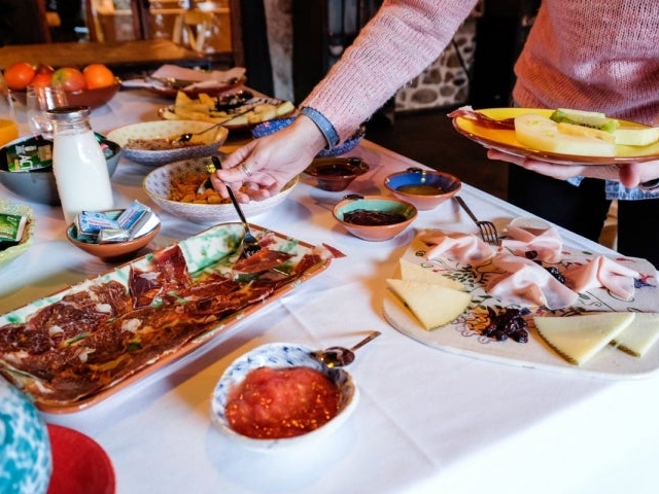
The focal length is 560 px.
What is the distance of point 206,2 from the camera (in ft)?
16.6

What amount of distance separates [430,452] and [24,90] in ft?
6.20

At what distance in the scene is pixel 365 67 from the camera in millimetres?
1180

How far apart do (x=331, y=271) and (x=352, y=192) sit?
0.38 meters

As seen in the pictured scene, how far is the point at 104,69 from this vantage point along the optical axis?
1.94 m

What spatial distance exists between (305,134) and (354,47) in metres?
0.22

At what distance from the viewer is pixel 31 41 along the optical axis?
5.28 meters

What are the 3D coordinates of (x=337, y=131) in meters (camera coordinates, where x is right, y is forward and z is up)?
(0.02, 1.20, 0.25)

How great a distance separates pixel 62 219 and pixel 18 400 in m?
0.82

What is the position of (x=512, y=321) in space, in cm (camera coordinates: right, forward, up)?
(25, 74, -10)

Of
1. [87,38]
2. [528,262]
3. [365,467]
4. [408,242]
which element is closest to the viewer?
[365,467]

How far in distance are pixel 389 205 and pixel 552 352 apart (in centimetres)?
46

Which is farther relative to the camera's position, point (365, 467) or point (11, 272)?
point (11, 272)

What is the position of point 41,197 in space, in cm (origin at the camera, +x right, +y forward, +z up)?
(-61, 120, 11)

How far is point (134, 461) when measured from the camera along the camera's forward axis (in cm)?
59

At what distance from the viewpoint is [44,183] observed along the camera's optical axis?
1.17 meters

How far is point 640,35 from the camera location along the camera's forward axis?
99 cm

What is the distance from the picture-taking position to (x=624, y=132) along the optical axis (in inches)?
34.0

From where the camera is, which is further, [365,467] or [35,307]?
[35,307]

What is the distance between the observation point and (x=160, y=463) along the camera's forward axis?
0.58 meters

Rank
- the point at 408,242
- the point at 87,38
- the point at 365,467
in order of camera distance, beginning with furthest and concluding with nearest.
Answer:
the point at 87,38
the point at 408,242
the point at 365,467

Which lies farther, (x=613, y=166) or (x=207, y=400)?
(x=613, y=166)

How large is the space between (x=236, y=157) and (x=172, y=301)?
42 centimetres
